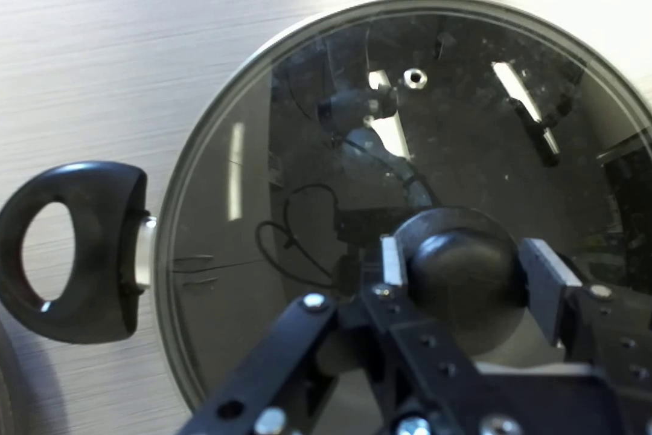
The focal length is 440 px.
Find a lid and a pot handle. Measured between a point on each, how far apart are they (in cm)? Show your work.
Lid: pixel (415, 106), depth ≈ 20.4 cm
Pot handle: pixel (98, 188), depth ≈ 19.9 cm
Gap across the image ≈ 14.8 cm
Depth gap = 20.4 − 19.9 = 0.5 cm
Total distance = √(gap across the image² + depth gap²) = √(14.8² + 0.5²) = 14.8 cm
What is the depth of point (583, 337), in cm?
11.2
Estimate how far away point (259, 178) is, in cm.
20.3
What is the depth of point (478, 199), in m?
0.207
